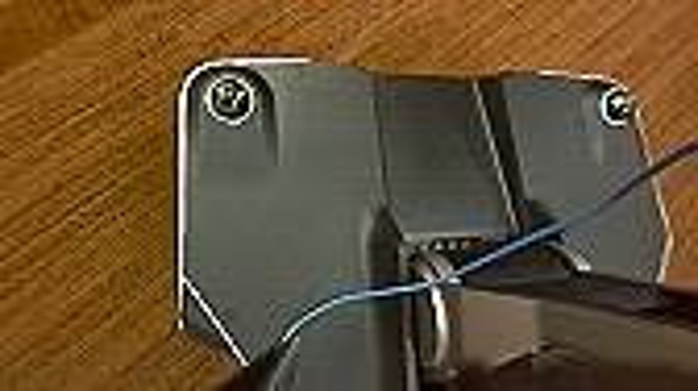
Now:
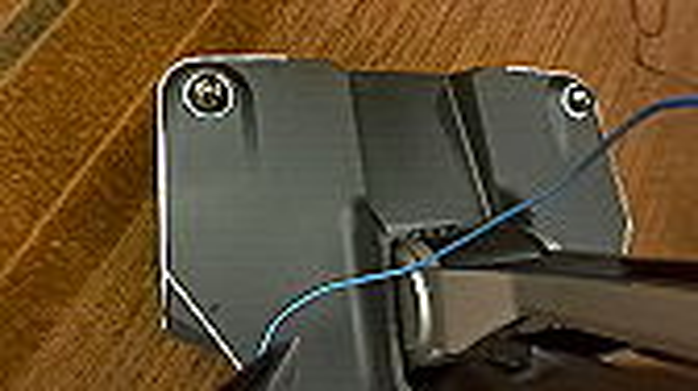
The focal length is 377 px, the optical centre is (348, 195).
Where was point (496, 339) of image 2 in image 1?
[515, 366]
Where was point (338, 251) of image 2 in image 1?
[356, 262]
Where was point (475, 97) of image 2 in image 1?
[505, 104]
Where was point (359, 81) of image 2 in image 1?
[383, 85]
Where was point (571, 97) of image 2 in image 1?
[608, 104]
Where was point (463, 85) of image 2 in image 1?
[492, 90]
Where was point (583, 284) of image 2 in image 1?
[615, 323]
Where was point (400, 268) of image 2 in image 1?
[419, 283]
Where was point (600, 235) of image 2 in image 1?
[636, 251]
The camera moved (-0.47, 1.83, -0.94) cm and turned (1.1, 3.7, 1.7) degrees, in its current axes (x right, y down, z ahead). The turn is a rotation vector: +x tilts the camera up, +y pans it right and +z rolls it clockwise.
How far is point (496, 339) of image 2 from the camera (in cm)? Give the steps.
Match in image 1: (515, 366)
Lens distortion: small
Corrected for the turn = (515, 366) rotated by (-1.1, -3.7, -1.7) degrees = (493, 366)
Parallax in y = 366 - 339 = 27 px
Pixels from centre = 366 - 195 = 171 px
Depth = (focal length · move down - pixels from centre · move ahead) / parallax = (377 · 1.83 - 171 · (-0.94)) / 27 = (689.91 - (-160.74)) / 27 = 850.65 / 27 = 31.5 cm
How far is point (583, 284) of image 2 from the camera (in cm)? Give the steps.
Match in image 1: (615, 323)
Lens distortion: small
Corrected for the turn = (615, 323) rotated by (-1.1, -3.7, -1.7) degrees = (585, 318)
Parallax in y = 318 - 284 = 34 px
Pixels from centre = 318 - 195 = 123 px
Depth = (focal length · move down - pixels from centre · move ahead) / parallax = (377 · 1.83 - 123 · (-0.94)) / 34 = (689.91 - (-115.62)) / 34 = 805.53 / 34 = 23.7 cm
